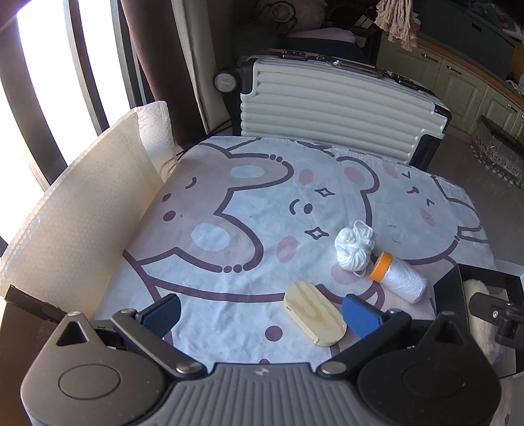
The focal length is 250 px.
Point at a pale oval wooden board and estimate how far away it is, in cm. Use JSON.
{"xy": [306, 305], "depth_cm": 28.5}
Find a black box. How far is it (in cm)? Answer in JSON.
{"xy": [446, 286], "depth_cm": 28.3}
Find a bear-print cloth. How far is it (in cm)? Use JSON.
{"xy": [248, 216], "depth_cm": 39.5}
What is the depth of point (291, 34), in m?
0.506
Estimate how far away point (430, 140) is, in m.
0.435
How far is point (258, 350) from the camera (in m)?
0.274
